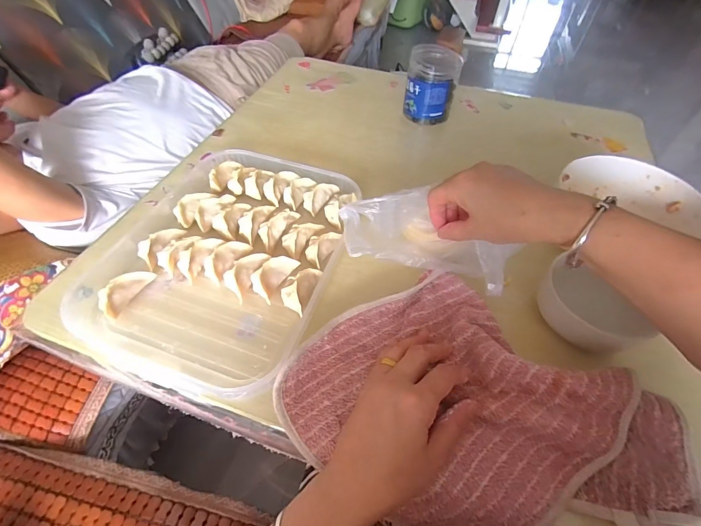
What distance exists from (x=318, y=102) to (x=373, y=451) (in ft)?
1.94

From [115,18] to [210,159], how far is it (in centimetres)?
109.9

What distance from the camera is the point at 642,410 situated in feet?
0.96

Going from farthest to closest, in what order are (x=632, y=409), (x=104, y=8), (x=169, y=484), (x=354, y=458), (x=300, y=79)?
(x=104, y=8) > (x=300, y=79) > (x=169, y=484) > (x=632, y=409) > (x=354, y=458)

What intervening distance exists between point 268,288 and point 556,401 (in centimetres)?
28.4

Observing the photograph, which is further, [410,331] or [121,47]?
[121,47]

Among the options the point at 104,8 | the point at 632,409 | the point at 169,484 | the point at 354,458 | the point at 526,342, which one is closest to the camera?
the point at 354,458

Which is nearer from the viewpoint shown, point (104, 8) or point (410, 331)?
point (410, 331)

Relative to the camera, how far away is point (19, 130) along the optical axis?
82.0 centimetres

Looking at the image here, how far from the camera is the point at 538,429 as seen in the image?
276 millimetres

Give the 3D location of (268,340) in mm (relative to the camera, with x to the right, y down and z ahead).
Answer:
(-83, 77, 346)

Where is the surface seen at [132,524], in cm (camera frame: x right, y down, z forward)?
(-30.6, 36.6, 48.3)

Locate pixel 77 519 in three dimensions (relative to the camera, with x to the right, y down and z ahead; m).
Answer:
(-0.380, 0.357, 0.480)

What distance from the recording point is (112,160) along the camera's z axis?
2.484ft

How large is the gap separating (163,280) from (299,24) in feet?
3.68

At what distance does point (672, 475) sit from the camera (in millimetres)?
275

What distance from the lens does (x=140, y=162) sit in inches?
31.09

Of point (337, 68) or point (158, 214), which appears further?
point (337, 68)

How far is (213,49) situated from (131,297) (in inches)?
37.75

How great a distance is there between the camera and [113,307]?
0.34 metres

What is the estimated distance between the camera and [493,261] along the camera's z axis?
0.36m

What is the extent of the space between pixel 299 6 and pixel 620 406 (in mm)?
2073

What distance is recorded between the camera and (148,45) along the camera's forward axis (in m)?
1.13
